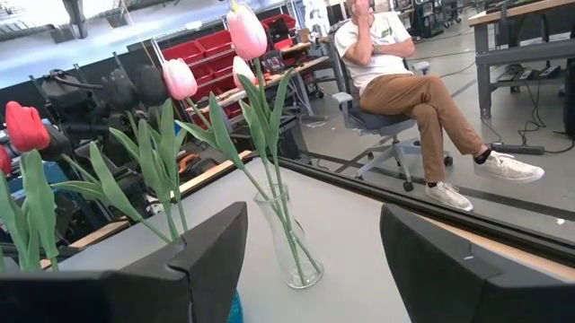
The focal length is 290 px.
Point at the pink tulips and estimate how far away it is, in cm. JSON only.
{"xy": [247, 32], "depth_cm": 26.1}
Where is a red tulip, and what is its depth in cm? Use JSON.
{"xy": [25, 126], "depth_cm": 27.7}
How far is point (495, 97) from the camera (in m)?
2.705
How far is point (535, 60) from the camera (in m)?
2.091
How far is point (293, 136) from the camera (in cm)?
256.2
